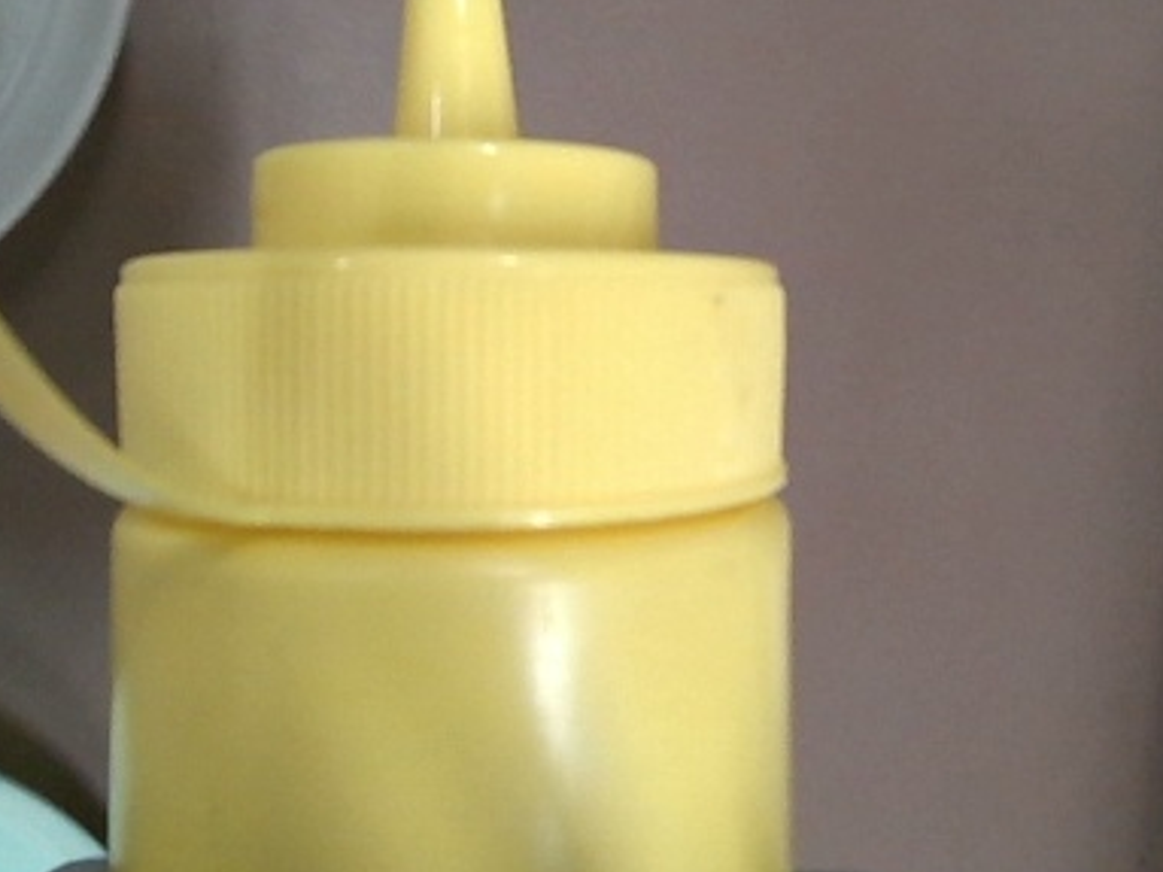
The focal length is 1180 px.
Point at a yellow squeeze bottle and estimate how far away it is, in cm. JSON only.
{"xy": [450, 776], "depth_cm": 8.0}
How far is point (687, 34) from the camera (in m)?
0.328
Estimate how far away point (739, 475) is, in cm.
9.2
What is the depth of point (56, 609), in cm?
29.6
